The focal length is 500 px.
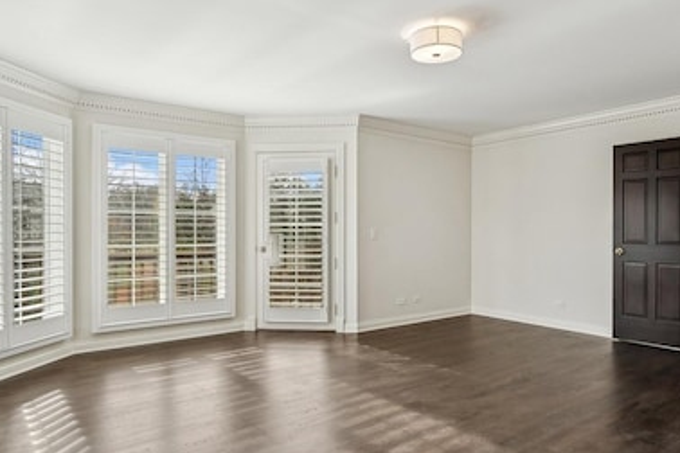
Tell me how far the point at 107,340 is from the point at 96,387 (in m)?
1.26

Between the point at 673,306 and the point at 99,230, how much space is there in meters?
5.70

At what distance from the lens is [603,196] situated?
548 cm

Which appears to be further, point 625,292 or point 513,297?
point 513,297

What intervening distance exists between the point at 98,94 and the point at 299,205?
229cm

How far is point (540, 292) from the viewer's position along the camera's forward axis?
6.13 metres

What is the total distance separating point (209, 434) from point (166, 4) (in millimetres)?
2543

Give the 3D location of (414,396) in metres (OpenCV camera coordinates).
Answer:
(0.55, 1.24, 3.61)

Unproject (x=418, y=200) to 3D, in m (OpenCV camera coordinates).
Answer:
(1.03, -0.33, 6.46)

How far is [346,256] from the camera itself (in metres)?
5.89

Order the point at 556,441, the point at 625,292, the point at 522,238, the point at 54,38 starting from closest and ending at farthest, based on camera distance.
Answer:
the point at 556,441
the point at 54,38
the point at 625,292
the point at 522,238

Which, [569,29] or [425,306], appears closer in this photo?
[569,29]

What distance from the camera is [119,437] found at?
3.02m

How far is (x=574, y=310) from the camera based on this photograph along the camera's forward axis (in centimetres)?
574

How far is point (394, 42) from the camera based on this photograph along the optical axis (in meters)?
3.50

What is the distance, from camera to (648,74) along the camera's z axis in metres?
4.09

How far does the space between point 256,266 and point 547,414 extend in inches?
145

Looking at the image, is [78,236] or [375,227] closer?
[78,236]

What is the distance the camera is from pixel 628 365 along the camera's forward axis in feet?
14.0

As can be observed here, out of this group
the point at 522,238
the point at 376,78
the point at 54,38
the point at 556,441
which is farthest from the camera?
the point at 522,238

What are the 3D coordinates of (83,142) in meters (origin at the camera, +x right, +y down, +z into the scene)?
(-2.44, -0.80, 5.03)

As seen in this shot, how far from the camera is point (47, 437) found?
304cm

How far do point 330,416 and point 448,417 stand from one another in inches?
30.4
